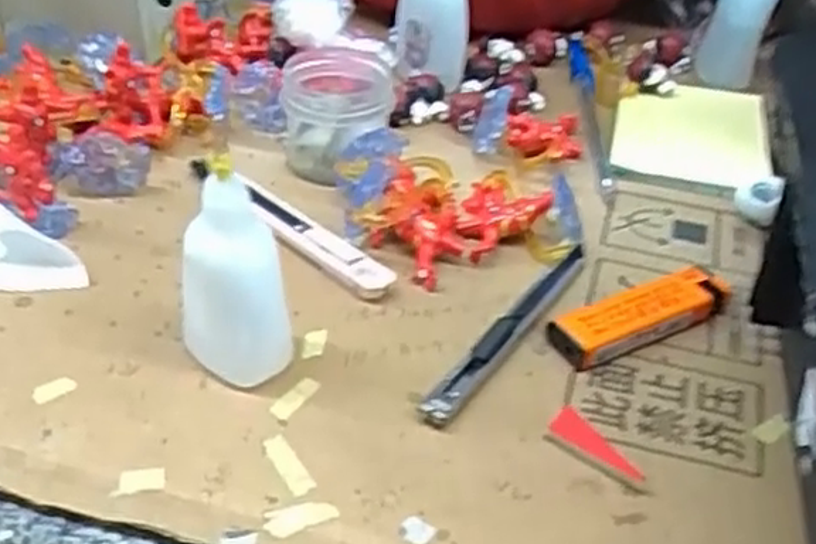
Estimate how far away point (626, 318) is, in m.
0.380
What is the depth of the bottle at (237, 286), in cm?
33.8
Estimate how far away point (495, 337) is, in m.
0.384
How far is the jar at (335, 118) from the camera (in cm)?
47.3
